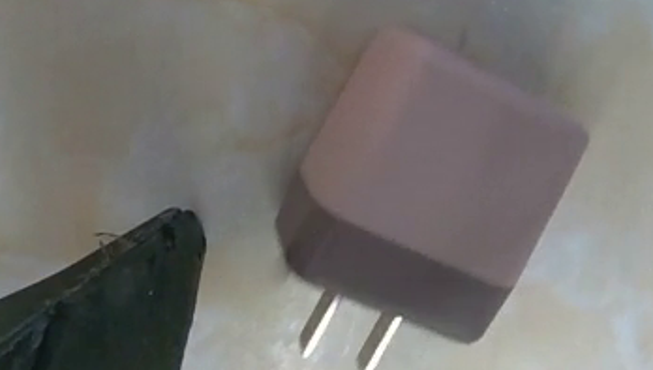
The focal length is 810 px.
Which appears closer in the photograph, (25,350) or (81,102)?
(25,350)

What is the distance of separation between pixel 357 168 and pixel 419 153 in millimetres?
10

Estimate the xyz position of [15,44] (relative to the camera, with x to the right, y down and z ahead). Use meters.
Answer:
(-0.052, -0.024, 0.143)

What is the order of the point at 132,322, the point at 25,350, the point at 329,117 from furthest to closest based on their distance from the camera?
the point at 329,117, the point at 132,322, the point at 25,350

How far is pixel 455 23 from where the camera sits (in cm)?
15.3

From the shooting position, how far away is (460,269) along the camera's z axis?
14.0cm

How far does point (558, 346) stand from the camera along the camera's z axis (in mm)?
183

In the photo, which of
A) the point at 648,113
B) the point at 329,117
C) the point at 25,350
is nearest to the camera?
the point at 25,350

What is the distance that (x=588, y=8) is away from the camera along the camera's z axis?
0.510 ft

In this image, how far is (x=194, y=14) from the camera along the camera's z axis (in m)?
0.145

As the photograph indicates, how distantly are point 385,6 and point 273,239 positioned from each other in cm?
5.0

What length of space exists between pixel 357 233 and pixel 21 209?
0.205ft

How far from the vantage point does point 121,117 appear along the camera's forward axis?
15.0 centimetres

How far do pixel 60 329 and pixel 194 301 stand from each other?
0.053 meters

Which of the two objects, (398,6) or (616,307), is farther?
(616,307)

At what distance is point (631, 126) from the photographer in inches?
6.54

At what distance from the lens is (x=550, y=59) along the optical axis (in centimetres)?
15.8

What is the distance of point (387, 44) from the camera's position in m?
0.137

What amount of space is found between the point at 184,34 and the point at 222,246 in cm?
4.2

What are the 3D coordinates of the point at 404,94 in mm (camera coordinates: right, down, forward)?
(13, -15, 130)

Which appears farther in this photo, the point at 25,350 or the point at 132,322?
the point at 132,322

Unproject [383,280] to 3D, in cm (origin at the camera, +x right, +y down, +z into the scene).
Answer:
(1.0, 1.6, 13.9)
